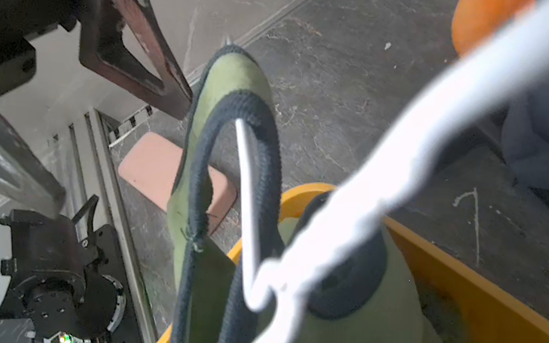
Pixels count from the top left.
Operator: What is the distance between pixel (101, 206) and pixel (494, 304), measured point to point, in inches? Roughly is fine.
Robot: 18 in
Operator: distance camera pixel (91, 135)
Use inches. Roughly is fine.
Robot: 26 in
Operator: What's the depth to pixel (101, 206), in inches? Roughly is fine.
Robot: 23 in
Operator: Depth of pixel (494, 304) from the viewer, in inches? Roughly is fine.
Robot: 12 in
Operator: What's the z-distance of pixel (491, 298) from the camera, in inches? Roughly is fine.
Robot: 12 in
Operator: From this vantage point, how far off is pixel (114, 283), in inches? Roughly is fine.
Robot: 19 in
